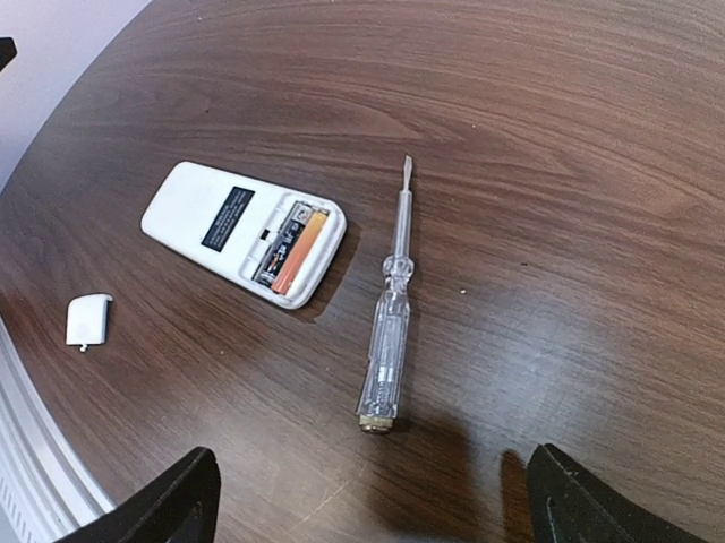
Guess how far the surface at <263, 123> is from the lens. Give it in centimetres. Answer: 24.0
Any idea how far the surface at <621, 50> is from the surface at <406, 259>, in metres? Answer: 0.208
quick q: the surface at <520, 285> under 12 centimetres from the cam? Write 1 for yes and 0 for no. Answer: 0
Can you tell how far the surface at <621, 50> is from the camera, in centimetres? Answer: 18.7
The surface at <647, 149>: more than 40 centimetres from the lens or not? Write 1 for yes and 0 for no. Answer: 0
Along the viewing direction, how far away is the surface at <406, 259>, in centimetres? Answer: 16.6
